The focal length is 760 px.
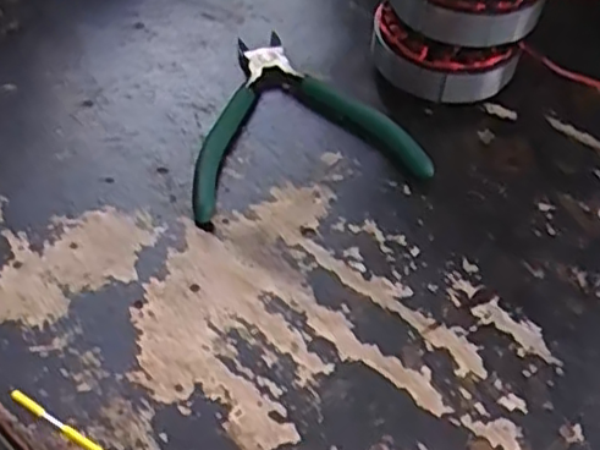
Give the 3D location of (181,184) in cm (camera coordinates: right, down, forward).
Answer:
(-6.5, -2.2, 41.5)

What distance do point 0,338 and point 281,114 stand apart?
20.2 cm

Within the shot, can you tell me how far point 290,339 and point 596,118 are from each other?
237 millimetres

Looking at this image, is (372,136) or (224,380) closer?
(224,380)

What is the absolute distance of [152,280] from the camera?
0.373 meters

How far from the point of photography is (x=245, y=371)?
0.342 metres

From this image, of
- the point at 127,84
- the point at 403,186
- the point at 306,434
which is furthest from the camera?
the point at 127,84

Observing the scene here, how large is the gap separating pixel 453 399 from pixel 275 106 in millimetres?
207

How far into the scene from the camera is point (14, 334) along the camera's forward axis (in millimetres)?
351

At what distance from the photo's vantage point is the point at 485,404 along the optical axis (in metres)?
0.337

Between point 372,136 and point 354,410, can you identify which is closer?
point 354,410

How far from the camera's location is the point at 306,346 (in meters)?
0.352

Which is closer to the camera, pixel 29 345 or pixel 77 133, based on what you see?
pixel 29 345

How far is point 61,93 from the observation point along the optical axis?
1.496 ft

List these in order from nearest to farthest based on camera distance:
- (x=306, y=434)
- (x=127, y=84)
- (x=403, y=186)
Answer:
1. (x=306, y=434)
2. (x=403, y=186)
3. (x=127, y=84)

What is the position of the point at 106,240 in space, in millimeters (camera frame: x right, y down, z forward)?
(-99, 8, 389)

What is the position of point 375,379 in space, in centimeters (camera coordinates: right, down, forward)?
(3.4, 7.0, 34.4)

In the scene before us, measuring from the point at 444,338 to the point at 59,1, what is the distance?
354 mm

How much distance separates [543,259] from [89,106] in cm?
27.0

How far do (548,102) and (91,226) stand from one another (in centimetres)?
27.9

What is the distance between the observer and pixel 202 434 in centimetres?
32.3

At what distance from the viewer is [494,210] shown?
1.337ft

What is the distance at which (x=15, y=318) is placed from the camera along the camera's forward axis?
35.7 cm
